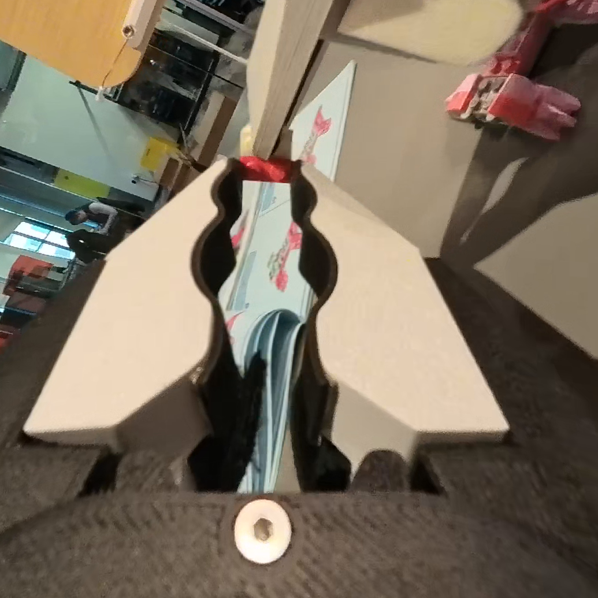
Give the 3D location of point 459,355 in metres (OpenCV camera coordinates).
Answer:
(0.026, 0.008, 0.080)

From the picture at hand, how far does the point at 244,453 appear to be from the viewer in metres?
0.273

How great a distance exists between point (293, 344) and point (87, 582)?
0.225 meters

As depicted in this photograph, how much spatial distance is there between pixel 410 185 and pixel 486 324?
6.17 inches

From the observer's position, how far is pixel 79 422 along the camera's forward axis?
0.220ft

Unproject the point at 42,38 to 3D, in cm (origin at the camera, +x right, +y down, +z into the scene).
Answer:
(-27.6, -28.3, 44.4)

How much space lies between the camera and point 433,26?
101mm

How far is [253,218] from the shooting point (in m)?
0.416

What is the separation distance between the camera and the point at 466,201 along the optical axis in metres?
0.192

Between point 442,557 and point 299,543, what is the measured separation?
1.5cm

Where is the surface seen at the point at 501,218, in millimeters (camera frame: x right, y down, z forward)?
(75, -32, 175)

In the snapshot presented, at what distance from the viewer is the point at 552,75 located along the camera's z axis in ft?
0.552

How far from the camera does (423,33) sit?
0.334 feet

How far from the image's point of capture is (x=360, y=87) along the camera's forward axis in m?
0.305

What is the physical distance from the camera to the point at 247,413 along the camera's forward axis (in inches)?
10.84
